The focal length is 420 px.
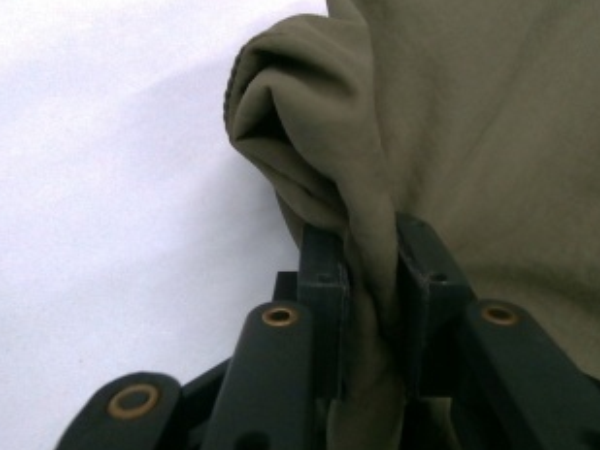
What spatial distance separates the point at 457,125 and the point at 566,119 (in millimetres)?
43

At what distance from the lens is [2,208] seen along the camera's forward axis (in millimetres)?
109

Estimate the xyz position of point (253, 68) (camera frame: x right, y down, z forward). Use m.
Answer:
(-0.009, -0.031, 0.085)

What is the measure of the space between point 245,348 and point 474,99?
0.100 metres

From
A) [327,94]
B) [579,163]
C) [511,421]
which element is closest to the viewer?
[511,421]

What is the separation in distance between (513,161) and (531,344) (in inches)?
2.86

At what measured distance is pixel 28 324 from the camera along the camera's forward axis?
0.335 feet

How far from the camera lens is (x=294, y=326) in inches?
2.66

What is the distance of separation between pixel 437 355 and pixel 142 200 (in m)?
0.082

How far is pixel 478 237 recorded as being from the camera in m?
0.110

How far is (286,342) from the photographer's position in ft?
0.210

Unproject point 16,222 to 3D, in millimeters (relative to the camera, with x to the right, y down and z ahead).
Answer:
(-71, -1, 109)

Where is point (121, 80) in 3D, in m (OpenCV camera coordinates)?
(-0.051, -0.041, 0.123)

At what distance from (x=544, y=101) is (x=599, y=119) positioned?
0.023 meters

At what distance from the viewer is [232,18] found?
13.3cm

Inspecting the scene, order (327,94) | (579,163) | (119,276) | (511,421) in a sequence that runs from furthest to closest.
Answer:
(579,163)
(119,276)
(327,94)
(511,421)

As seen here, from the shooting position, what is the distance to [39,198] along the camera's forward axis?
0.111 meters

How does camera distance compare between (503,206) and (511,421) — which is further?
(503,206)

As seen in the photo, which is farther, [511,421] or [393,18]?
[393,18]

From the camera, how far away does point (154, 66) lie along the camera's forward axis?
12.5 cm

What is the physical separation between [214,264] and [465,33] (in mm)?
102

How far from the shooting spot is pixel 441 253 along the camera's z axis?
0.082 m
